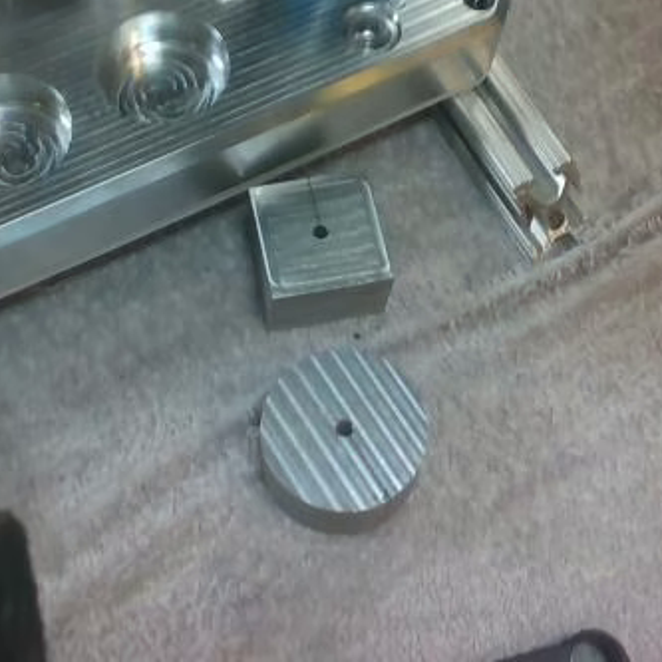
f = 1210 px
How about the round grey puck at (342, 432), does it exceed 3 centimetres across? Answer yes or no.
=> Yes.
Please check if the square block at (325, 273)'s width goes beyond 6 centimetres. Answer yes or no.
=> No.
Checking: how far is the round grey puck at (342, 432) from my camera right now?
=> Looks like 35.3 centimetres.
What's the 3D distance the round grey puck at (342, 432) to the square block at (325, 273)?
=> I'd say 5.0 centimetres.
